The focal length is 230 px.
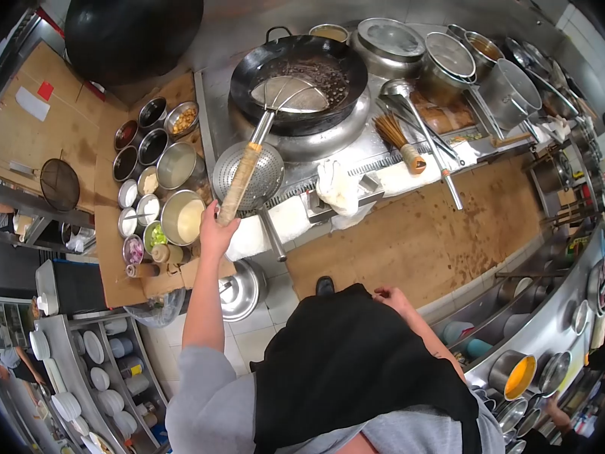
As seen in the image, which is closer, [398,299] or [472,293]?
[398,299]

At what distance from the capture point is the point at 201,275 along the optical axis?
0.453 metres

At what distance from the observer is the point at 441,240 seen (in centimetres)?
135.6

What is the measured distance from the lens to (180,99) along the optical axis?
84.4 centimetres

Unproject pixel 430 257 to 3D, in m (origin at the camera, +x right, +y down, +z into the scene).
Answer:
(0.818, 0.199, 1.318)

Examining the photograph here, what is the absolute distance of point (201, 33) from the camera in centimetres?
75.3

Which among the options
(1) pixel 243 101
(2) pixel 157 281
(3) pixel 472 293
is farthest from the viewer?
(3) pixel 472 293

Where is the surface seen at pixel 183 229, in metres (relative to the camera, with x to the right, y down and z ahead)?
(-0.409, 0.008, 0.726)

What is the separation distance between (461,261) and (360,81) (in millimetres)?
1351

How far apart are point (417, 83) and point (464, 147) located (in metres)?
0.355

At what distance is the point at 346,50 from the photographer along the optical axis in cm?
62.3

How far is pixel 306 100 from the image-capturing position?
583 mm

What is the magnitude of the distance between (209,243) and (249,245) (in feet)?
0.678

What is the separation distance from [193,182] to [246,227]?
0.875 feet

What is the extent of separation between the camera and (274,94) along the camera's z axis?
1.895 feet

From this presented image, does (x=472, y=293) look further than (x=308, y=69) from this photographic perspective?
Yes

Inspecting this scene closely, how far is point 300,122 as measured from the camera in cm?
67.7

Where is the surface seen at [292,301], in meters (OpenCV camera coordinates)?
(-0.061, 0.447, 1.357)

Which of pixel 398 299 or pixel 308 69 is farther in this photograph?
pixel 308 69

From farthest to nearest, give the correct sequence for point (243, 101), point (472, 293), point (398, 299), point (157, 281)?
point (472, 293)
point (157, 281)
point (243, 101)
point (398, 299)

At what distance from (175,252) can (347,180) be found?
600 mm

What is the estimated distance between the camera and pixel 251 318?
1385 mm

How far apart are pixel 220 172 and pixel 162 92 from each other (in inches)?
25.48
